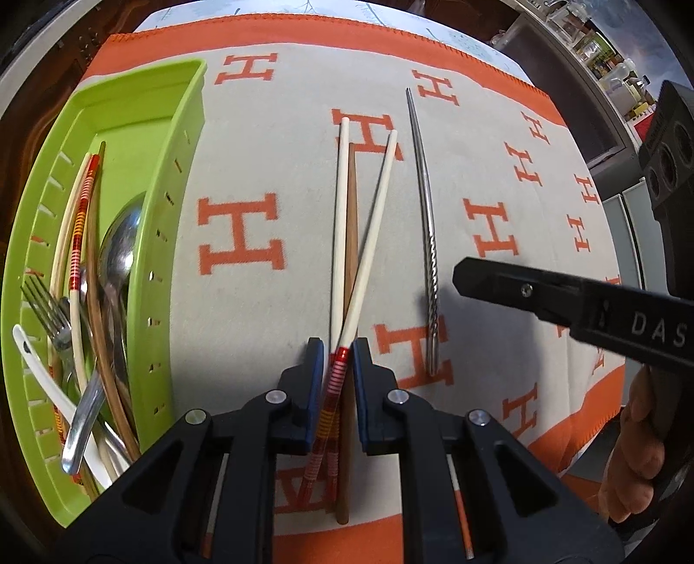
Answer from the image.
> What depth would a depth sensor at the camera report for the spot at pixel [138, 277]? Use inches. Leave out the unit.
3.1
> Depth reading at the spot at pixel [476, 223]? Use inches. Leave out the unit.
6.8
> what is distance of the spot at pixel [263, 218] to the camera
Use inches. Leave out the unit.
5.5
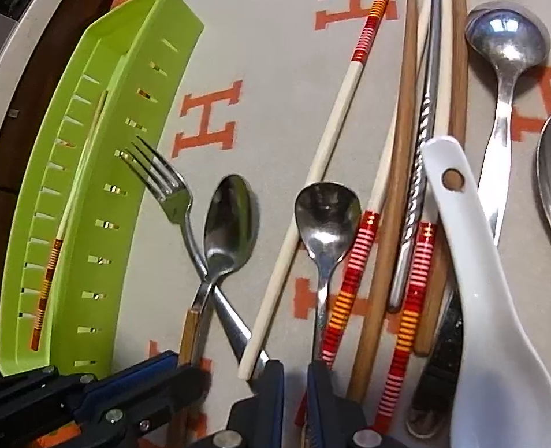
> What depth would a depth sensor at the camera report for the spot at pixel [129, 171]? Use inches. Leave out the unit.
7.7
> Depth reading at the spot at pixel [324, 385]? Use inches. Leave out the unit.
3.8
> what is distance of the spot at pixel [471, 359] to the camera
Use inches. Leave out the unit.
3.8
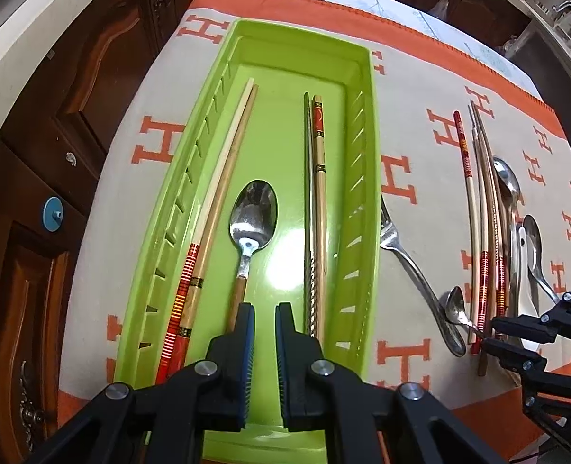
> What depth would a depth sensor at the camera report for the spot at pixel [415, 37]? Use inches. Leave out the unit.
12.4
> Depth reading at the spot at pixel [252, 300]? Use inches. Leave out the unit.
6.7
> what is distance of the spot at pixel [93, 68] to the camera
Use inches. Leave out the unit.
10.0
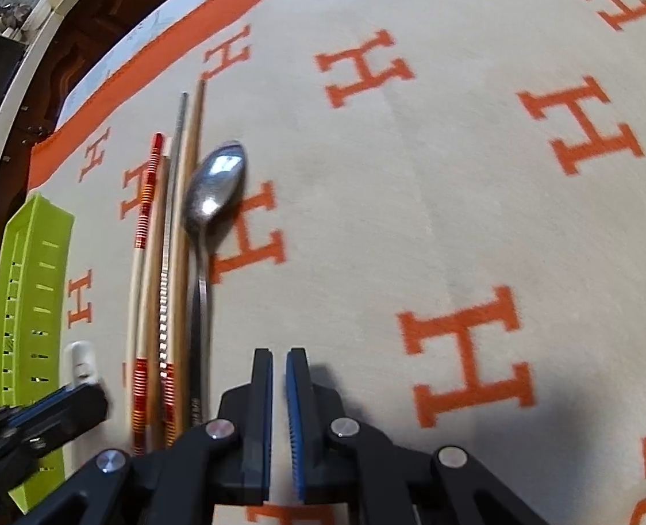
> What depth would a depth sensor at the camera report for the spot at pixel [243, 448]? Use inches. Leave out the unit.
2.8
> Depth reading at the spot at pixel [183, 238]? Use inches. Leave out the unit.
7.4
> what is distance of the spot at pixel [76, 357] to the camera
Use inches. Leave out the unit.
8.4
